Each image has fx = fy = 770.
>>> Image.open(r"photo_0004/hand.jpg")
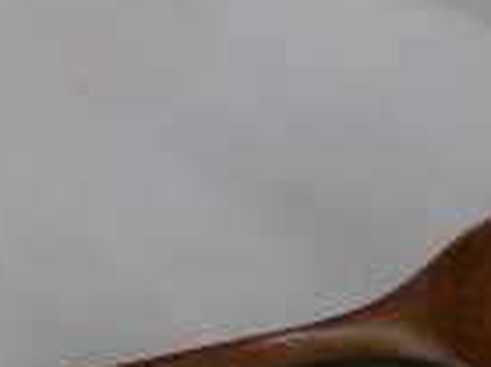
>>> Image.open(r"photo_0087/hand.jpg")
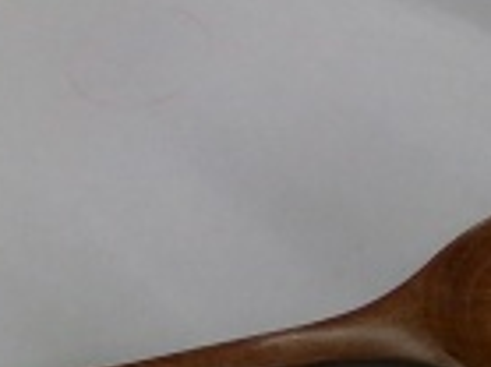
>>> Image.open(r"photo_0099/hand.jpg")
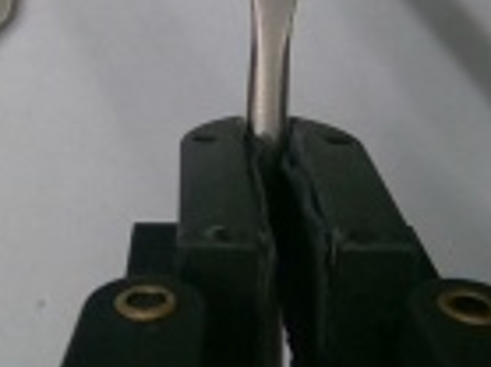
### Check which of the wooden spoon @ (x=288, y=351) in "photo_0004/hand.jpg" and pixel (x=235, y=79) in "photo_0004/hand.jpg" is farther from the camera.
Pixel (x=235, y=79) in "photo_0004/hand.jpg"

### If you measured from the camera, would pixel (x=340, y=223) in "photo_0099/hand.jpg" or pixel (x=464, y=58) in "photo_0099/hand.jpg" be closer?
Pixel (x=340, y=223) in "photo_0099/hand.jpg"

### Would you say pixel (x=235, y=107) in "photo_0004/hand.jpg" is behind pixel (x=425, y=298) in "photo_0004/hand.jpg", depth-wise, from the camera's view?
Yes

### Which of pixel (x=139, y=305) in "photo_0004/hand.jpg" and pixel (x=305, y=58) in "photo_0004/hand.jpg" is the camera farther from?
Pixel (x=305, y=58) in "photo_0004/hand.jpg"

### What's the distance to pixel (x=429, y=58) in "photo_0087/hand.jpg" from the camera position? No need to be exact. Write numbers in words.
Nineteen centimetres

